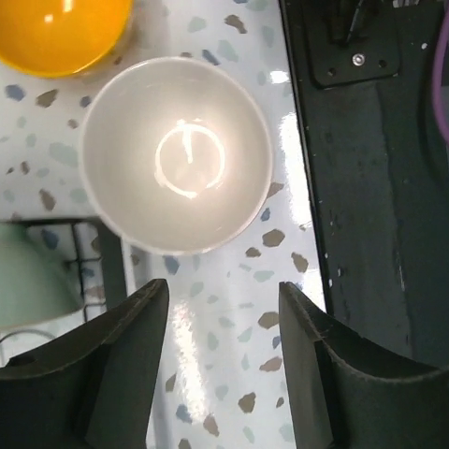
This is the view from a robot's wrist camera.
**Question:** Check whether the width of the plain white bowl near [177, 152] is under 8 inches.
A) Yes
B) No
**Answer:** A

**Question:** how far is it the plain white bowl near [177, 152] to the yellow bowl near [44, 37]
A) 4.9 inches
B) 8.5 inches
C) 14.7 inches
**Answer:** A

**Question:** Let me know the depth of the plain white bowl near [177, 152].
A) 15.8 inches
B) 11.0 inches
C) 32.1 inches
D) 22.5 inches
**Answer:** B

